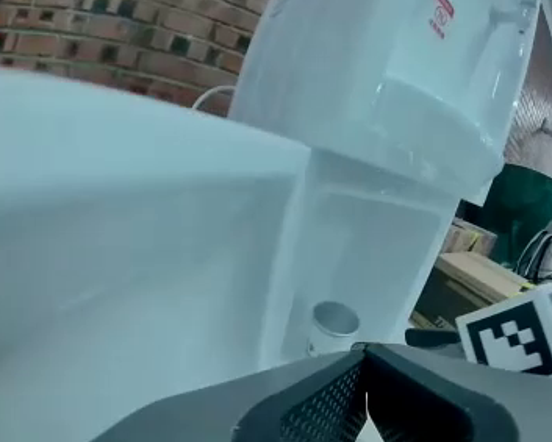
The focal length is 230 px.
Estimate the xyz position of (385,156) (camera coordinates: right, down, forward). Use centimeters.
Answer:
(6.6, -4.1, 13.3)

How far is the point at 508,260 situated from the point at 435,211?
4.101 feet

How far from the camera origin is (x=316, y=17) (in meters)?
0.155

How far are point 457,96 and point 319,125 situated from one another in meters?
0.174

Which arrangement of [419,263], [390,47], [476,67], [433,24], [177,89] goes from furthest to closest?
1. [177,89]
2. [419,263]
3. [476,67]
4. [433,24]
5. [390,47]

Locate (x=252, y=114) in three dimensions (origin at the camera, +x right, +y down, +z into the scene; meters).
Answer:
(-0.030, -0.116, 0.258)

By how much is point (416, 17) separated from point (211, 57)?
1.859ft

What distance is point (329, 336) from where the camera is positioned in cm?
31.0

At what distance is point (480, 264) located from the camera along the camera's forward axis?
515 millimetres

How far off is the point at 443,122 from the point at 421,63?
0.233 ft

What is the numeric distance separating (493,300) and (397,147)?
519 millimetres

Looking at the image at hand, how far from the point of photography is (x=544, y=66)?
980mm

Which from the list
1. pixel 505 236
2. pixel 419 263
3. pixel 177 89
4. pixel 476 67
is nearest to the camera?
pixel 476 67

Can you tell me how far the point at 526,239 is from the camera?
0.800 meters

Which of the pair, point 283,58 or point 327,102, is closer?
point 327,102

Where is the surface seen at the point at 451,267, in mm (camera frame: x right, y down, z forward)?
(437, 126, 484)

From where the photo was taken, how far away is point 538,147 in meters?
1.425

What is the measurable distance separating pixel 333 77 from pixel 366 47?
1.00 inches

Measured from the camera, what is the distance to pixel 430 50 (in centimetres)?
14.5

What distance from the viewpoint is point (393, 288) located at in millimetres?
341

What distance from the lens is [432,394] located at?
0.165ft

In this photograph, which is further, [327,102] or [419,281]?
[419,281]

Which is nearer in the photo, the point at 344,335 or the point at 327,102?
the point at 327,102
